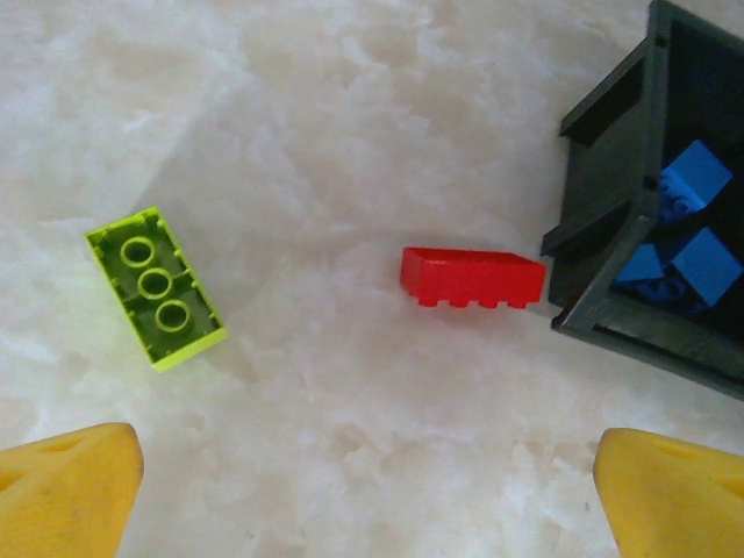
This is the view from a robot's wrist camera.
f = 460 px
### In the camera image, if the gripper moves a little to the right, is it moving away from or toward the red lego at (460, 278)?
Toward

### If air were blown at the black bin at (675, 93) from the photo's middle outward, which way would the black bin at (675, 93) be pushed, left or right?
Right

